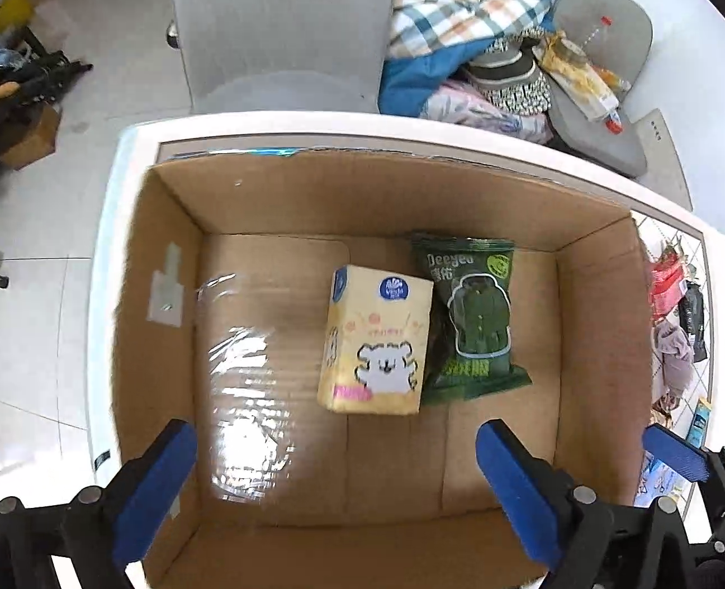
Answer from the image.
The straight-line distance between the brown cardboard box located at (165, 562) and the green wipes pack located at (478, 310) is 26 centimetres.
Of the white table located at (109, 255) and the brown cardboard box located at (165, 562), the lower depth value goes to the brown cardboard box.
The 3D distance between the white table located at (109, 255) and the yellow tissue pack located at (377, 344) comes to 24 centimetres.
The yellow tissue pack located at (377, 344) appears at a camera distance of 21 centimetres.
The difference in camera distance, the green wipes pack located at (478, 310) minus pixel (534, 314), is -6 centimetres.
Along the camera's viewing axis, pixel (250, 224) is 23 centimetres out.
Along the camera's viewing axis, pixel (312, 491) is 23 centimetres out.
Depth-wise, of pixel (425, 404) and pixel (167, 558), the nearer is pixel (167, 558).
